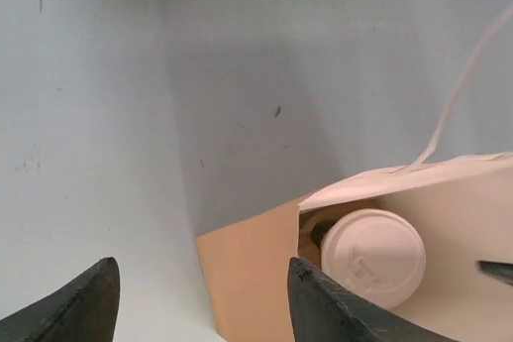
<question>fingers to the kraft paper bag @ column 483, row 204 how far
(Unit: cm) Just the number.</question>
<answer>30.4</answer>
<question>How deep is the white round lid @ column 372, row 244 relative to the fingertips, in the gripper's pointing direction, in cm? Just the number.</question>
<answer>13.7</answer>
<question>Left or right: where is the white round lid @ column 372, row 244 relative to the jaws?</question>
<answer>right</answer>
